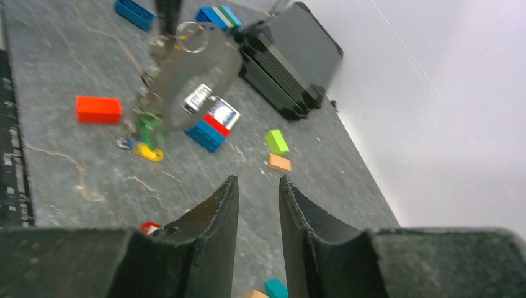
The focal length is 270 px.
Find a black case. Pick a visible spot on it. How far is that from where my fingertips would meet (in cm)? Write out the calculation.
Where the fingertips would meet: pixel (258, 180), depth: about 15.0 cm
Black case: pixel (293, 54), depth: about 57.9 cm
Forward = object depth - fingertip depth = 57.9 - 15.0 = 42.9 cm
Right of the fingertips: about 6.9 cm
Down from the fingertips: about -22.3 cm
Distance = sqrt(forward^2 + right^2 + down^2) = sqrt(42.9^2 + 6.9^2 + (-22.3)^2) = 48.8 cm
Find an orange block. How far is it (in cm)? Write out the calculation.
Pixel: (99, 110)
Opposite edges: (98, 123), (99, 97)
Span in pixels = sqrt((99 - 98)^2 + (123 - 97)^2) = 26 px
Actual span: about 3.5 cm
Distance = focal length * actual span / span in pixels = 270 * 3.5 / 26 = 36.3 cm
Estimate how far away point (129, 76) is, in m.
0.439
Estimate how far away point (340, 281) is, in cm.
4.6
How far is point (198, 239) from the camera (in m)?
0.064
